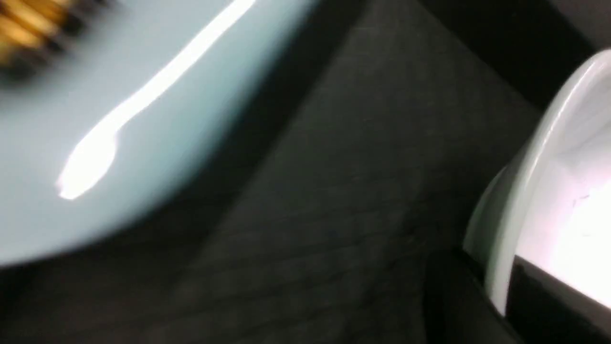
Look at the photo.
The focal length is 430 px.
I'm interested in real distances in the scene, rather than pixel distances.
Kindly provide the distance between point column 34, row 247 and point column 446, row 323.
Approx. 10.7 centimeters.

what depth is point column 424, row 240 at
Approx. 16.4 centimeters.

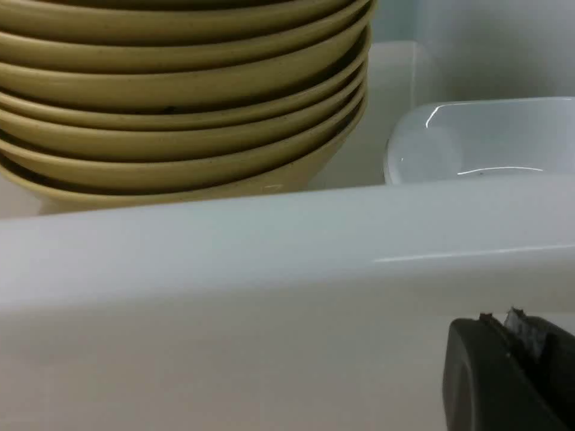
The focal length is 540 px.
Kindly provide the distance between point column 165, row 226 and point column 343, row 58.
Approx. 15.2 centimeters.

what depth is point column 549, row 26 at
Approx. 33.4 centimeters.

